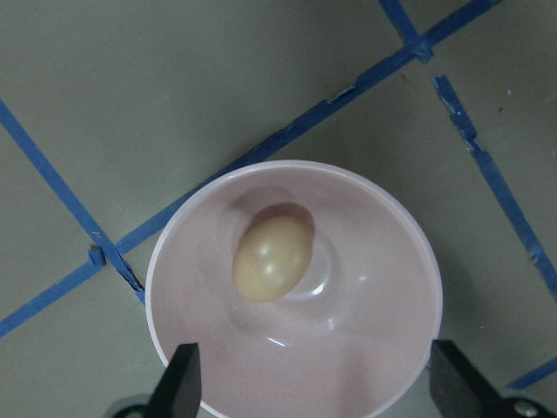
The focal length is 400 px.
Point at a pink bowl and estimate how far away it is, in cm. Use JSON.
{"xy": [383, 347], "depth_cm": 23.2}
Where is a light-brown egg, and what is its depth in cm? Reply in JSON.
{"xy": [272, 259], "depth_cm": 23.2}
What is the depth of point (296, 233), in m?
0.237
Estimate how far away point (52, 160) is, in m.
0.260
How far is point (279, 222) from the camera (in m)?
0.241
